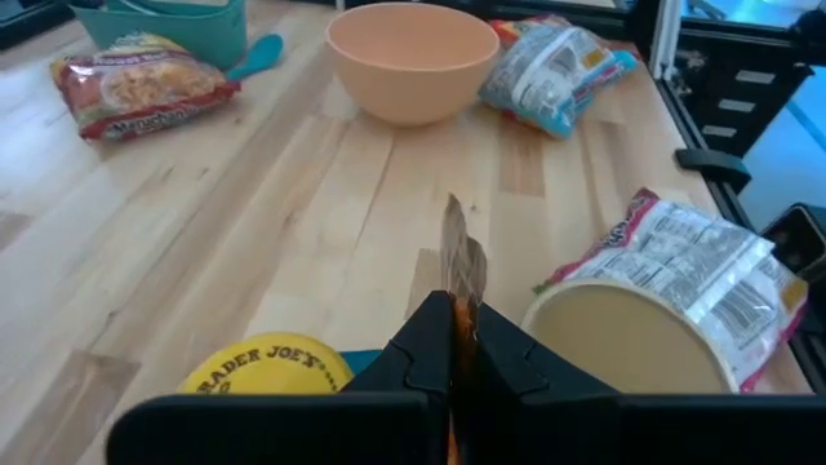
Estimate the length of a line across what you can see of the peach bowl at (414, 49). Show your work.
Physical size ≈ 12.9 cm
Edge pixels: (334, 64), (493, 64)
Size in pixels = 493 − 334 = 159 px
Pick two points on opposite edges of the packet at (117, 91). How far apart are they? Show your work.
Physical size ≈ 11.0 cm
Edge pixels: (70, 108), (201, 62)
Size in pixels = √((201 − 70)² + (108 − 62)²) = 139 px
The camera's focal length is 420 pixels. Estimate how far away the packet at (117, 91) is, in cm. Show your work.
Distance = focal length × physical size / size in pixels = 420 × 11.0 / 139 = 33.2 cm
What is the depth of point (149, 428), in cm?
3.5
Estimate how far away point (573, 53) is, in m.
0.39
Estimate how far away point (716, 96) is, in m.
0.59
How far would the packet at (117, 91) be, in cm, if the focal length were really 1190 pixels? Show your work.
Distance = focal length × physical size / size in pixels = 1190 × 11.0 / 139 = 94.2 cm
